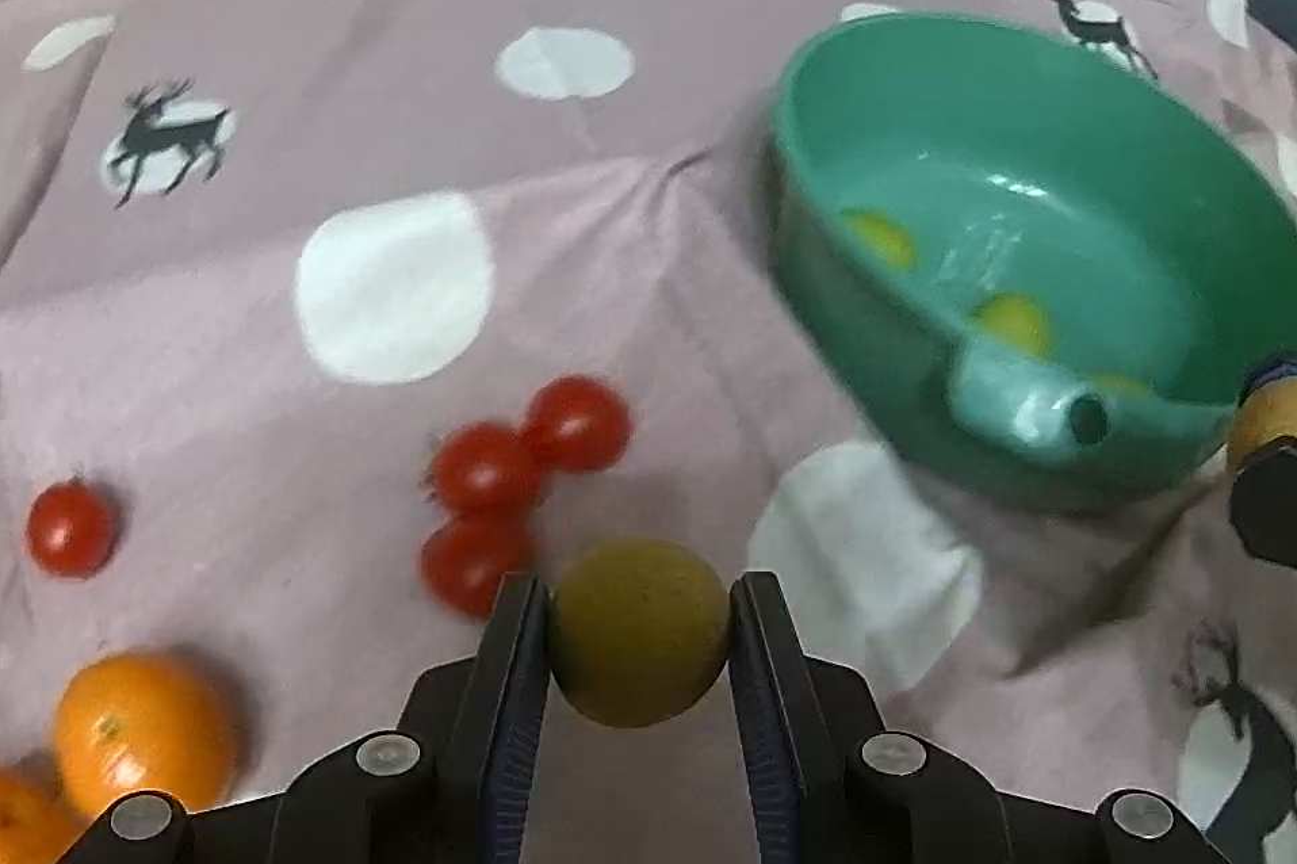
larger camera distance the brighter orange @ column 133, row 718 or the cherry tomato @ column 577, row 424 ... The cherry tomato.
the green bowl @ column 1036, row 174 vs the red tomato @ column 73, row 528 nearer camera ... The red tomato.
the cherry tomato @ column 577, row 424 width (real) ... 0.030 metres.
